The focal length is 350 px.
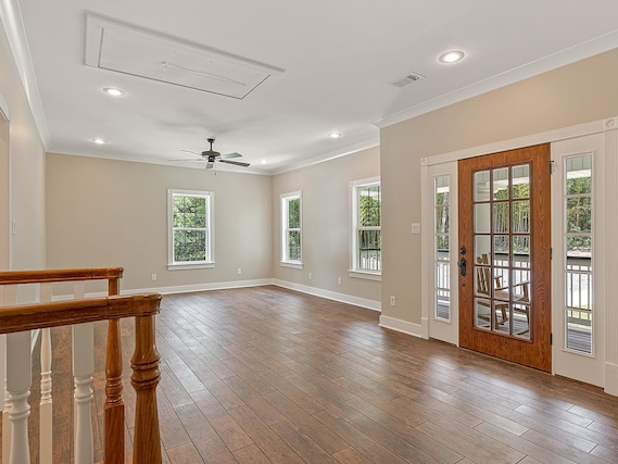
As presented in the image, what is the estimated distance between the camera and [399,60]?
3109 mm

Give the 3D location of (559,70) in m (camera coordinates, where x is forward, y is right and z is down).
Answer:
(3.00, 2.21, -1.43)

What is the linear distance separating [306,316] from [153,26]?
4082 millimetres

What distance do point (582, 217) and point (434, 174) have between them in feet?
5.11

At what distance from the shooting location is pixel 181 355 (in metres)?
3.75

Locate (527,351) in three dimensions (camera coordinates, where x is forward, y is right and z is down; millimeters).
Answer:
(3227, 2068, 1131)

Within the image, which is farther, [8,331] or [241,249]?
[241,249]

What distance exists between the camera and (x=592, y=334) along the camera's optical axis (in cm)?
281

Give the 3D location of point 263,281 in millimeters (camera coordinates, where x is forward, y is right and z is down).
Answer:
(8581, -1110, 1226)

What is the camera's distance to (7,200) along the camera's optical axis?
269 centimetres

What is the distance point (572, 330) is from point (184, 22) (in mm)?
4014

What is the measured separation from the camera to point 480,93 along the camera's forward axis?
3592 millimetres

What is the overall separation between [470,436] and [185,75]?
148 inches

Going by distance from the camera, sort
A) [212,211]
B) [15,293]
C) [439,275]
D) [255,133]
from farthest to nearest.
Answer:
[212,211], [255,133], [439,275], [15,293]

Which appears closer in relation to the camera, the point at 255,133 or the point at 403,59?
the point at 403,59

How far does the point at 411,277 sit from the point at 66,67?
4234 millimetres

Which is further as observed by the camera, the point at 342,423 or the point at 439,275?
the point at 439,275

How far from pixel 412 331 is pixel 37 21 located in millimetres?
4623

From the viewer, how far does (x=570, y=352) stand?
2.94m

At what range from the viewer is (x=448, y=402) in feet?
8.55

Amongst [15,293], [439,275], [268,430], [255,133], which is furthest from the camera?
[255,133]

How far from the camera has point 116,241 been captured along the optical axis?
6.88 m

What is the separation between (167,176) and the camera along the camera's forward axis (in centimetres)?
742
